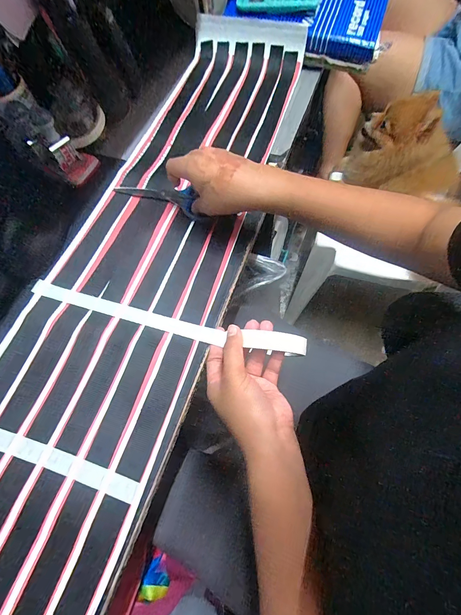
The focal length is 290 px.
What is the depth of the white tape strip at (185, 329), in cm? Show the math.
Endpoints: (33, 293), (307, 351)
Actual span ≈ 32.2 cm
Apparent span = sqrt((307 - 33)^2 + (351 - 293)^2) = 280 px
Distance = focal length * actual span / apparent span = 290 * 32.2 / 280 = 33.4 cm
